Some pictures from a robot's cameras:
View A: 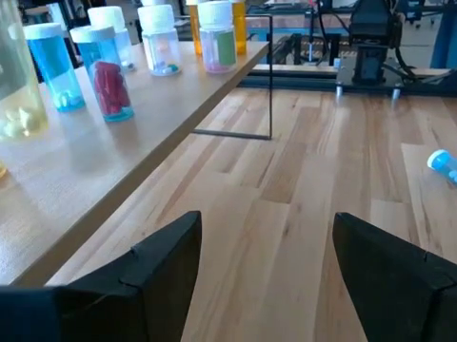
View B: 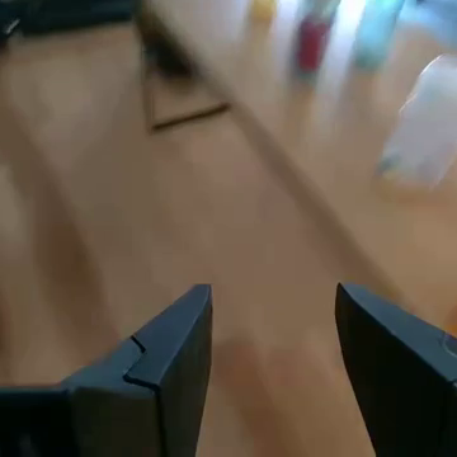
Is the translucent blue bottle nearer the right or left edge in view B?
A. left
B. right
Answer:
B
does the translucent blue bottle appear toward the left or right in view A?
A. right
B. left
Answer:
B
